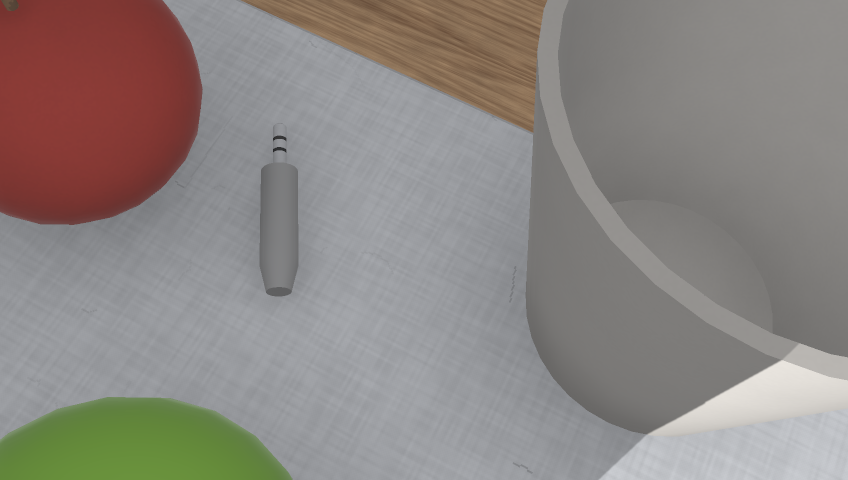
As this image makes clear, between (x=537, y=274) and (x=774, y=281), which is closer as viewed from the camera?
(x=537, y=274)

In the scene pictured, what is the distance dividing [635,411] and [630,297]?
0.196 feet

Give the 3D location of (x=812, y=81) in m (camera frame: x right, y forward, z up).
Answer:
(0.080, 0.168, 0.033)

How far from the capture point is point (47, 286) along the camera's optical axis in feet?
0.652

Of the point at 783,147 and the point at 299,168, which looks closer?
the point at 783,147

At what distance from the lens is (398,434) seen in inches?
7.39

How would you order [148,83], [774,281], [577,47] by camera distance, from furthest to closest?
[774,281] > [148,83] > [577,47]

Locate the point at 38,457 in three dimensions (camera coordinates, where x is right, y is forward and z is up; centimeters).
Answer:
(-5.9, 12.5, -3.3)

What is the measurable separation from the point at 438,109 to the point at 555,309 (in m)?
0.089

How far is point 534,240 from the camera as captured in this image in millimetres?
155

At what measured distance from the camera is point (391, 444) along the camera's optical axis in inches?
7.35

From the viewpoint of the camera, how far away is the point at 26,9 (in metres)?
0.163

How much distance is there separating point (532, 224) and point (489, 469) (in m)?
0.064

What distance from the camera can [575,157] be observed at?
4.38 inches

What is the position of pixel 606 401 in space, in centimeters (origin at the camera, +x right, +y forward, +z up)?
(3.9, 17.2, -3.4)

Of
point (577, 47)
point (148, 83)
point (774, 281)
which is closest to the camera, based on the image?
point (577, 47)

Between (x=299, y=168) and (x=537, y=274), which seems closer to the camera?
(x=537, y=274)

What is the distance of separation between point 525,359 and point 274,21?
0.397 feet

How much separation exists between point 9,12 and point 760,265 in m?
0.180

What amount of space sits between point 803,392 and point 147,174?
138mm

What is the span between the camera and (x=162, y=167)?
0.184 meters

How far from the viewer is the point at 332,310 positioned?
0.655 feet

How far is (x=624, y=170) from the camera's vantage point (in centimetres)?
20.0
